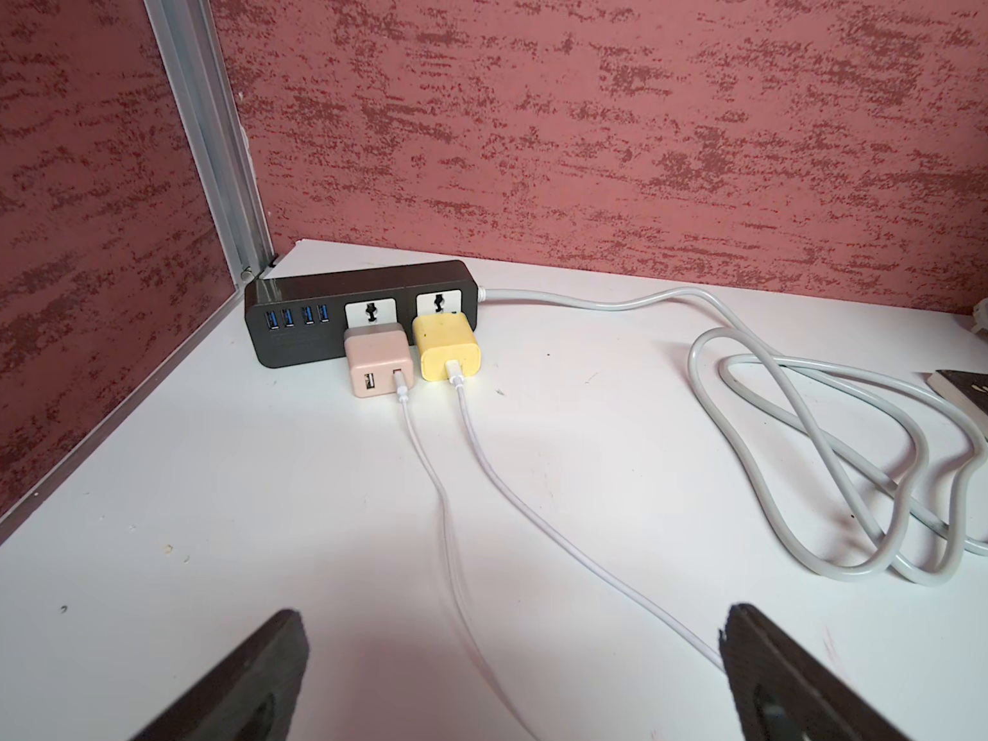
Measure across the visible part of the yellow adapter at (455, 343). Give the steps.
Real size ~ 4.1 cm
Edge pixels: (418, 350), (476, 340)
Size in pixels = sqrt((476 - 418)**2 + (350 - 340)**2) = 59 px
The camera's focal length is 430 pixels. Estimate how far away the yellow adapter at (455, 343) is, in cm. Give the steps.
Depth = focal length * real size / size in pixels = 430 * 4.1 / 59 = 29.9 cm
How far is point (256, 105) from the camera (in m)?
0.388
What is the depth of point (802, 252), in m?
0.442
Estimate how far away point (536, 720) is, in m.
0.169
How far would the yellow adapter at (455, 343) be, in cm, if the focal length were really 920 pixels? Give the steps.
Depth = focal length * real size / size in pixels = 920 * 4.1 / 59 = 63.9 cm
